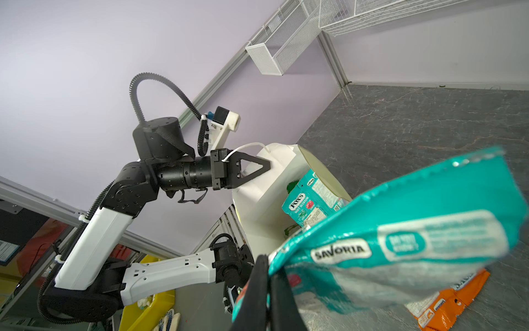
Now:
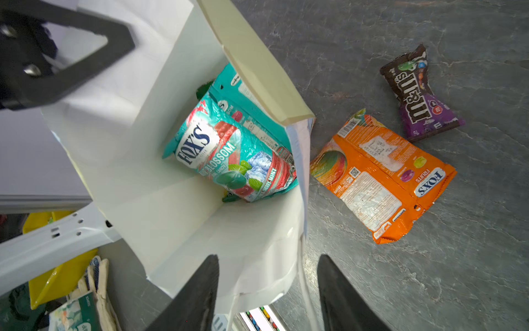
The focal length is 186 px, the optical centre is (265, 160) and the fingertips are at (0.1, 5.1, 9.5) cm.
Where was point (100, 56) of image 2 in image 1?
[258, 171]
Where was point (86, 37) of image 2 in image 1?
[254, 165]
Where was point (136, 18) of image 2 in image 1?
[273, 159]
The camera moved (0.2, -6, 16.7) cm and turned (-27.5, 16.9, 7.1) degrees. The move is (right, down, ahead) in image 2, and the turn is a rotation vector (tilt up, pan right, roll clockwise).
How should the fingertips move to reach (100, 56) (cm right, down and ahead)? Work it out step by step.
Same point in image 1: (258, 171)
Lens distortion: small
Without the rotation = (258, 171) rotated by (27.5, -16.9, -7.1) degrees = (192, 79)
Parallax in x = 192 - 100 = 92 px
Pixels from centre = 192 - 265 = -73 px
Depth = (focal length * move right - pixels from centre * move ahead) / parallax = (186 * 0.2 - (-73) * 16.7) / 92 = (37.2 - (-1219.1)) / 92 = 1256.3 / 92 = 13.7 cm
Right of the camera ≈ -12.3 cm
Down from the camera ≈ -7.2 cm
Offset = (right, down, depth) - fingertips = (-12.3, -7.2, 13.7) - (0.1, 5.1, 9.5) = (-12.4, -12.3, 4.2) cm
Would closing now pinch that exact spot? no
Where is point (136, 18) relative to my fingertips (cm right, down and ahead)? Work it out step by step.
Same point in image 1: (273, 159)
Lens distortion: small
Without the rotation = (273, 159) rotated by (27.5, -16.9, -7.1) degrees = (207, 62)
Parallax in x = 207 - 136 = 71 px
Pixels from centre = 207 - 265 = -58 px
Depth = (focal length * move right - pixels from centre * move ahead) / parallax = (186 * 0.2 - (-58) * 16.7) / 71 = (37.2 - (-968.6)) / 71 = 1005.8 / 71 = 14.2 cm
Right of the camera ≈ -10.0 cm
Down from the camera ≈ -10.2 cm
Offset = (right, down, depth) - fingertips = (-10.0, -10.2, 14.2) - (0.1, 5.1, 9.5) = (-10.1, -15.3, 4.7) cm
Would closing now pinch that exact spot? no
